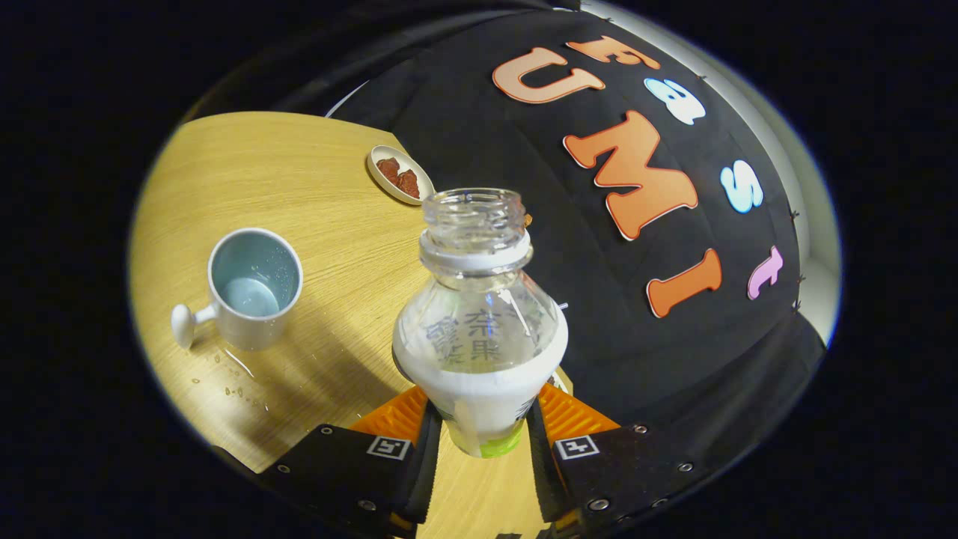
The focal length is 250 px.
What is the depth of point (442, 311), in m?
0.076
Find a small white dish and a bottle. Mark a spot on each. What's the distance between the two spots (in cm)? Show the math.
Small white dish: at (384, 152), depth: about 50.2 cm
Bottle: at (480, 332), depth: about 7.4 cm
Difference in the image plane: about 46.1 cm
Depth difference = 50.2 - 7.4 = 42.8 cm
Total distance = sqrt(difference in the image plane^2 + depth difference^2) = sqrt(46.1^2 + 42.8^2) = 62.9 cm
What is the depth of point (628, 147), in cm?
46.2
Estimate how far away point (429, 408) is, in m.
0.104
